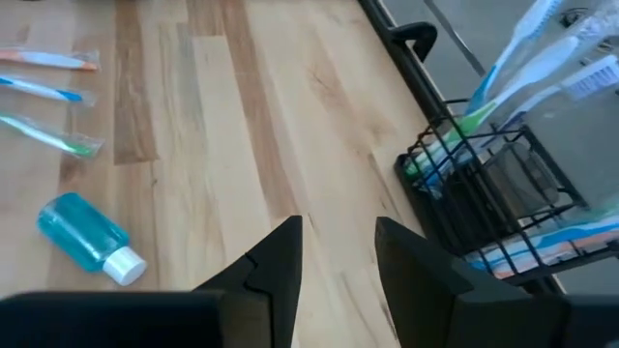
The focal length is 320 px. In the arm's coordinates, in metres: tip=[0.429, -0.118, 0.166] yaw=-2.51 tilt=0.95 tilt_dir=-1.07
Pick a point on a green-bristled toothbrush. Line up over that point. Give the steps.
Green-bristled toothbrush: at (75, 144)
Spot straight below the gripper: (283, 315)
Offset right in the image ~ -0.207 m
Offset up in the image ~ 0.142 m
Image right, in the arm's axes = (cos(yaw), sin(yaw)) = (cos(-2.51), sin(-2.51)) = (-0.807, -0.590)
Image up, in the arm's axes = (-sin(yaw), cos(yaw)) = (0.590, -0.807)
Move = offset right * image right + offset up * image up = -0.207 * (-0.807, -0.590) + 0.142 * (0.590, -0.807) = (0.251, 0.008) m
Target = tip + move = (0.429, -0.118) + (0.251, 0.008) = (0.680, -0.110) m
Distance to move = sqrt(0.251**2 + 0.008**2) = 0.251 m
Already lined up (within 0.02 m)? 0.251 >= 0.02, so no
